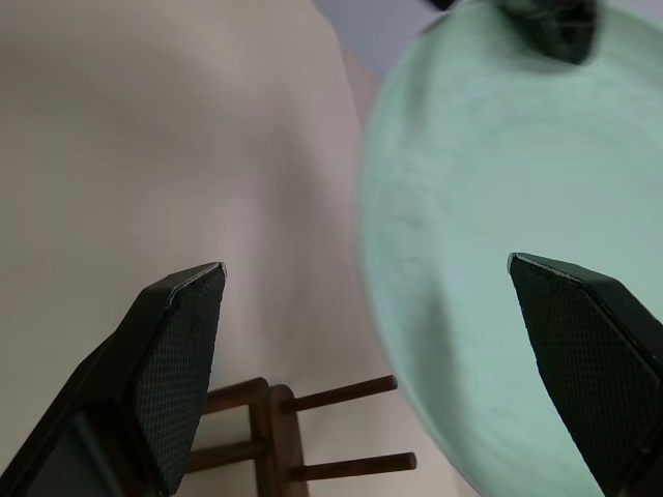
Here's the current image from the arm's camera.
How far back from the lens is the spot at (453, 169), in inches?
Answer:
About 5.8 inches
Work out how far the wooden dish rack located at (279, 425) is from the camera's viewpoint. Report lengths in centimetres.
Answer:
About 23.7 centimetres
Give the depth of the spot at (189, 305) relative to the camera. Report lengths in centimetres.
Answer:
About 7.8 centimetres
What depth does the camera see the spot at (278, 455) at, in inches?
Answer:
About 9.0 inches
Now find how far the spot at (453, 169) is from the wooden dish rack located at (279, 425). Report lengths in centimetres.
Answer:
About 17.5 centimetres
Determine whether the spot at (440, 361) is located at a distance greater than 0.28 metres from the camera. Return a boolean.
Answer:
False
